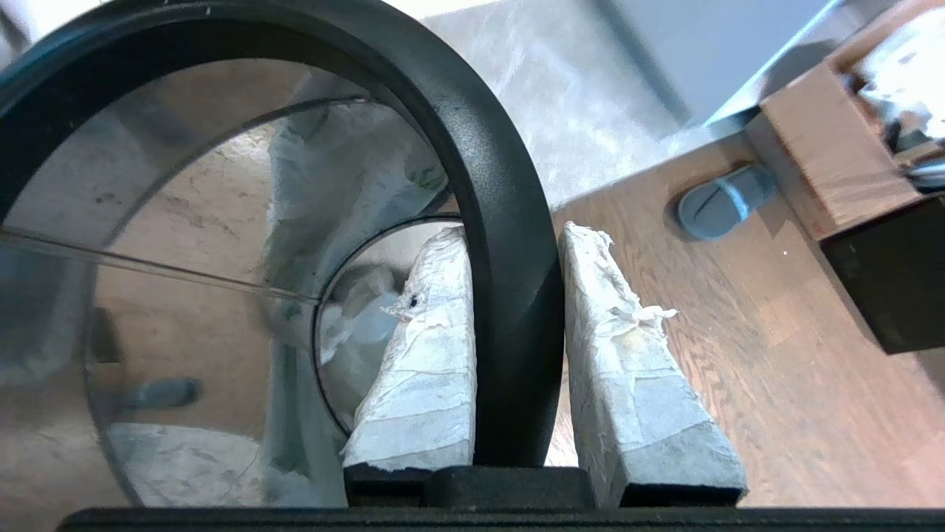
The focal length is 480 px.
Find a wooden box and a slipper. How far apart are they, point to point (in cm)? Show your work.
Wooden box: at (834, 148), depth ≈ 91.6 cm
Slipper: at (724, 211), depth ≈ 93.7 cm
Gap across the image ≈ 23.9 cm
Depth gap = 93.7 - 91.6 = 2.1 cm
Distance = √(gap across the image² + depth gap²) = √(23.9² + 2.1²) = 24.0 cm
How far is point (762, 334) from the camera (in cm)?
92.0
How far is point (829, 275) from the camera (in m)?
0.985
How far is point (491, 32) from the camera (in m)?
1.082
